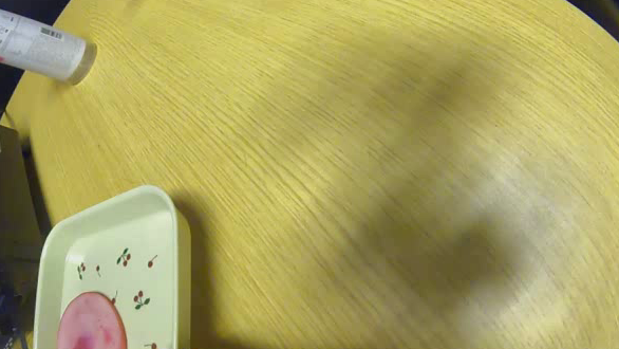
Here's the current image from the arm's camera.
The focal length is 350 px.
Report the depth value at the bottle at x=18, y=40.
(A) 9.0 inches
(B) 1.9 inches
(C) 4.1 inches
(D) 19.8 inches
Answer: A
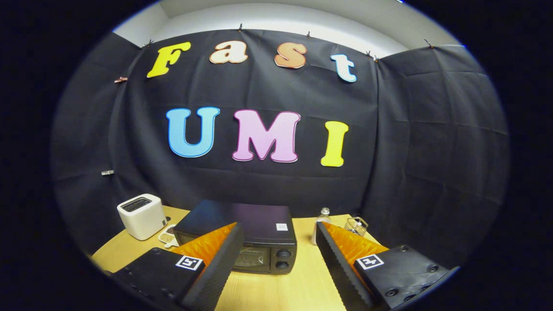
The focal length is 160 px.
Report the depth value at the point at x=155, y=234.
(A) 17.5 inches
(B) 32.5 inches
Answer: A
